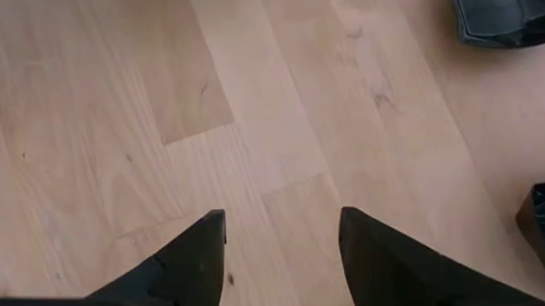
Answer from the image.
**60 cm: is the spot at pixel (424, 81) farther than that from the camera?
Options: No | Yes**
No

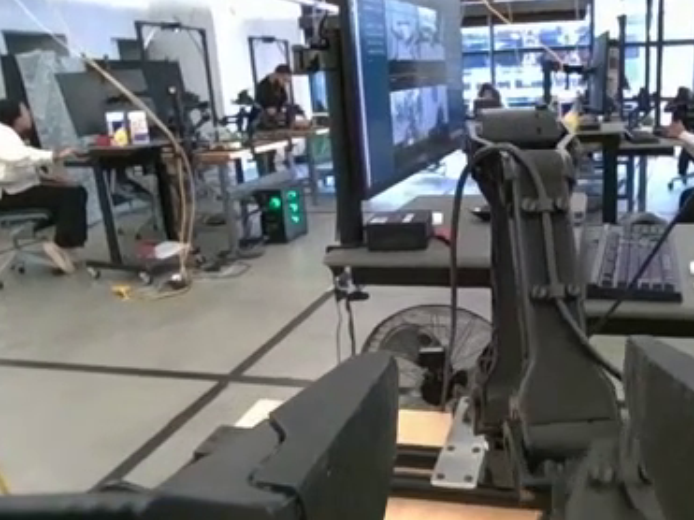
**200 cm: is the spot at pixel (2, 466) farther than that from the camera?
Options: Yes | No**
Yes

